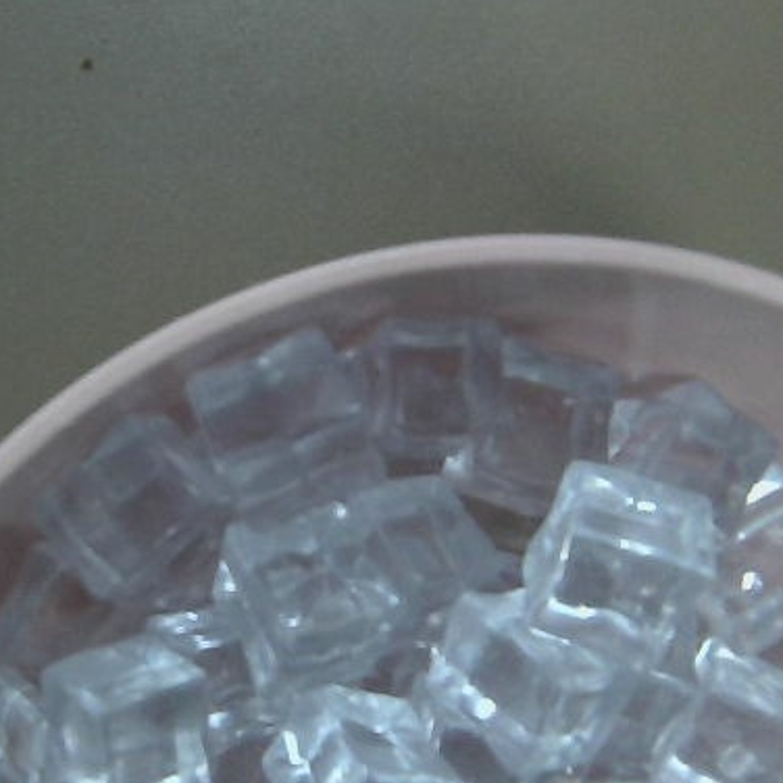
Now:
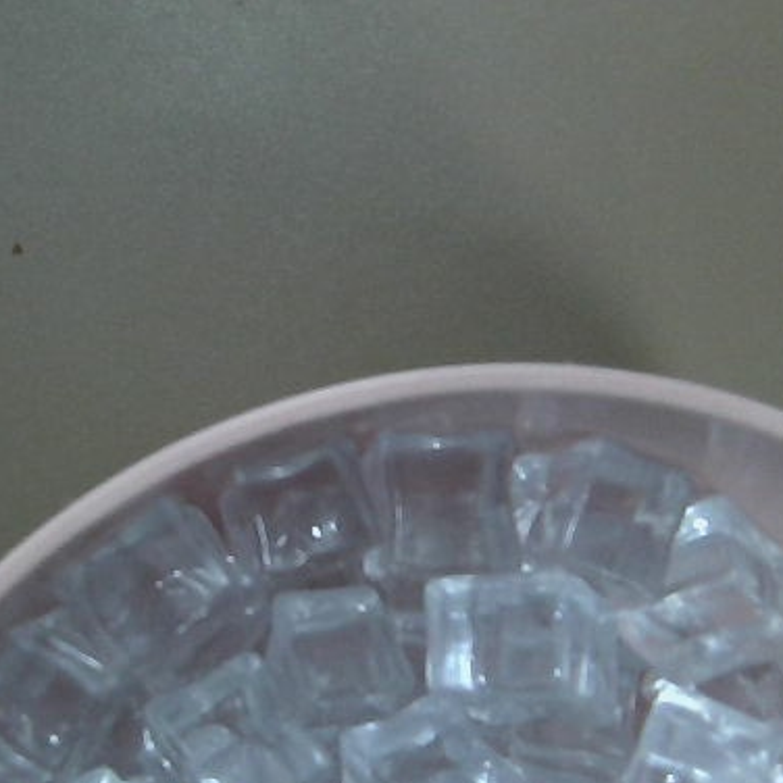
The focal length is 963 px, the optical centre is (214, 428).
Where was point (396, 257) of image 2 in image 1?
[467, 124]
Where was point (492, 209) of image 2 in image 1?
[567, 88]
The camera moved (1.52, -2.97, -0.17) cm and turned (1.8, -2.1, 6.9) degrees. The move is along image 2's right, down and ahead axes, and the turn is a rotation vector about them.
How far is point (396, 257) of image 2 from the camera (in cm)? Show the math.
Same point in image 1: (467, 124)
Lens distortion: small
Corrected for the turn = (467, 124) rotated by (-1.8, 2.1, -6.9) degrees = (466, 124)
Shift in y = 124 - 257 = -133 px
Pixels from centre = 124 - 428 = -304 px
Depth = (focal length * move down - pixels from centre * move ahead) / shift = (963 * (-2.97) - (-304) * (-0.17)) / (-133) = (-2860.11 - 51.68) / (-133) = -2911.79 / (-133) = 21.9 cm
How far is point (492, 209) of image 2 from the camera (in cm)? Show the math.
Same point in image 1: (567, 88)
Lens distortion: small
Corrected for the turn = (567, 88) rotated by (-1.8, 2.1, -6.9) degrees = (561, 75)
Shift in y = 75 - 209 = -134 px
Pixels from centre = 75 - 428 = -353 px
Depth = (focal length * move down - pixels from centre * move ahead) / shift = (963 * (-2.97) - (-353) * (-0.17)) / (-134) = (-2860.11 - 60.01) / (-134) = -2920.12 / (-134) = 21.8 cm
